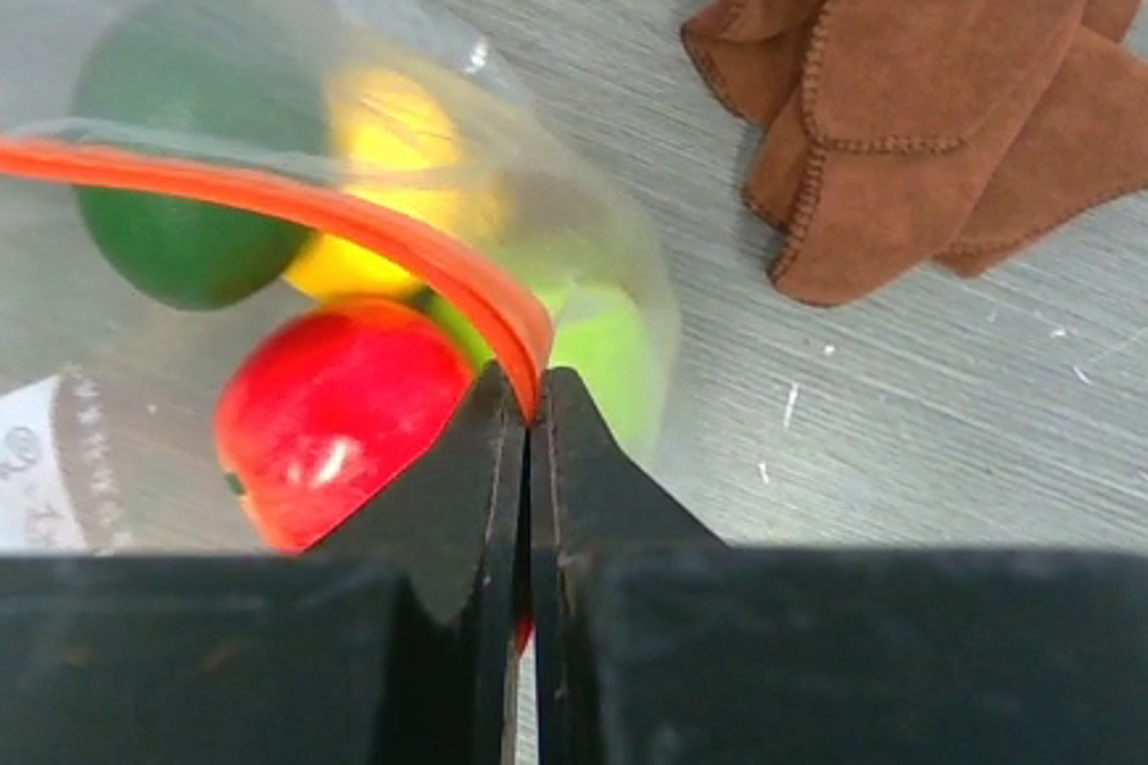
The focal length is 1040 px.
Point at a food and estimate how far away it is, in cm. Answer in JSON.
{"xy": [349, 394], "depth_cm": 26.7}
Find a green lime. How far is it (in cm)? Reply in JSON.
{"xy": [207, 59], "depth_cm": 37.8}
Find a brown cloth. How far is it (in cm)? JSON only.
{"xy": [930, 11], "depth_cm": 33.5}
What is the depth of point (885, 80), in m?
0.343
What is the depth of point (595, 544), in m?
0.083
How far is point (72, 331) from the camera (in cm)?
37.9
